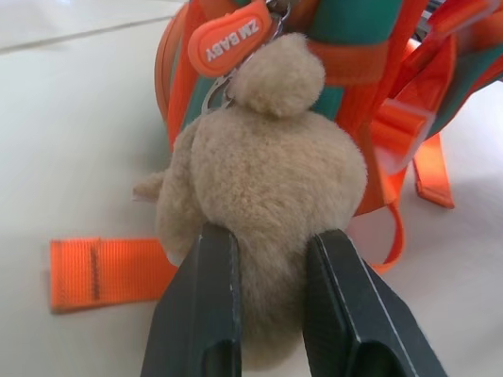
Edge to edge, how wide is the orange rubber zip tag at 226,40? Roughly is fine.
1 centimeter

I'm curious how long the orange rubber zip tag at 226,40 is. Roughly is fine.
2 centimeters

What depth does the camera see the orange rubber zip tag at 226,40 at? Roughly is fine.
9 centimeters

